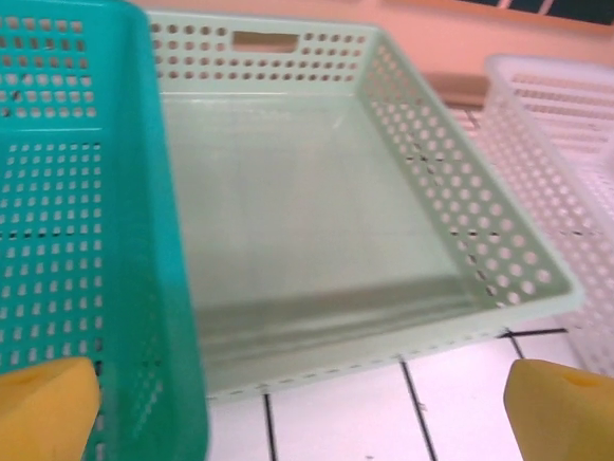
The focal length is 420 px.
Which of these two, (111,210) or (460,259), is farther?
(460,259)

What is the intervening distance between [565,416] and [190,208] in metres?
0.30

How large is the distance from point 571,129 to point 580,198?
0.24 m

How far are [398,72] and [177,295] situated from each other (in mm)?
334

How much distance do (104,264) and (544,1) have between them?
53.9cm

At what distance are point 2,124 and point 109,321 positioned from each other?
204 millimetres

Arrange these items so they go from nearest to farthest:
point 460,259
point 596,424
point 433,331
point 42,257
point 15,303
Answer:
point 596,424 < point 433,331 < point 15,303 < point 42,257 < point 460,259

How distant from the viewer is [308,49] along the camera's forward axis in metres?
0.43

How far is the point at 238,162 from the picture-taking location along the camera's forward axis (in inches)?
14.97

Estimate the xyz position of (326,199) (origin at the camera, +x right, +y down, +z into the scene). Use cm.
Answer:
(1.7, -2.8, 37.7)

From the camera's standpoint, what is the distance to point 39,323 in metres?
0.25

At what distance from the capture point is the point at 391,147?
43.1cm

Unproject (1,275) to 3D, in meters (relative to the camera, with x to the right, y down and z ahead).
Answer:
(-0.199, 0.029, 0.265)

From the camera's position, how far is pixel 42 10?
0.966ft

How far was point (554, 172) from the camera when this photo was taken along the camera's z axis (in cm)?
31.7

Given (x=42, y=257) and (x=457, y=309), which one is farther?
(x=457, y=309)

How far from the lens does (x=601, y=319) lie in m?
0.30

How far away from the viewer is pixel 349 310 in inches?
12.27

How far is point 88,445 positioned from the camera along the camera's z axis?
221 mm

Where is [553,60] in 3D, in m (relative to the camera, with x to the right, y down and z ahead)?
(0.249, -0.171, 0.423)

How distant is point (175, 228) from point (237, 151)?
0.21m

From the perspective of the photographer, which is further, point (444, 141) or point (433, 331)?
point (444, 141)

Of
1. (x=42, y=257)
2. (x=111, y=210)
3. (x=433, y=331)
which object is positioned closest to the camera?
(x=433, y=331)
